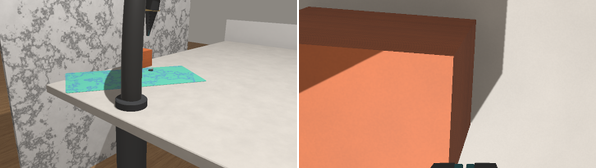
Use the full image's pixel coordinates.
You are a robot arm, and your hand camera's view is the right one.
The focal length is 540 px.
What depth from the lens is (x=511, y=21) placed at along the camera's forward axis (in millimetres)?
238

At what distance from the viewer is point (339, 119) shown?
185 mm

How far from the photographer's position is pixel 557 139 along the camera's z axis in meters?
0.25

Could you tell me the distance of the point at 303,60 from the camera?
0.593ft

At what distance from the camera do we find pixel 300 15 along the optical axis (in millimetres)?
226

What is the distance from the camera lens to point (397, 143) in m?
0.18
